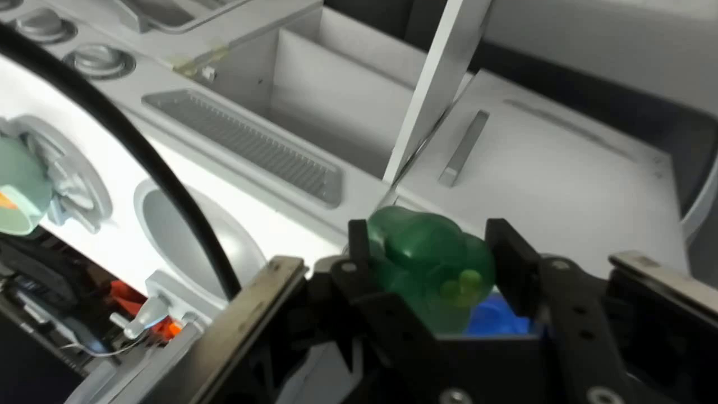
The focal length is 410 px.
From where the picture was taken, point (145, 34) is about 41.2 cm away.
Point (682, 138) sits 47.7 cm from the camera.
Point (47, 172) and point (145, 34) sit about 16.4 cm from each other.
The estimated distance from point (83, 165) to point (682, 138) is 64.0 cm.
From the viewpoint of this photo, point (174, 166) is 32.3 cm away.
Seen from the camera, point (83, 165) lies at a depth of 38.4 cm.
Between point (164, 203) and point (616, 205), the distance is 43.3 cm.
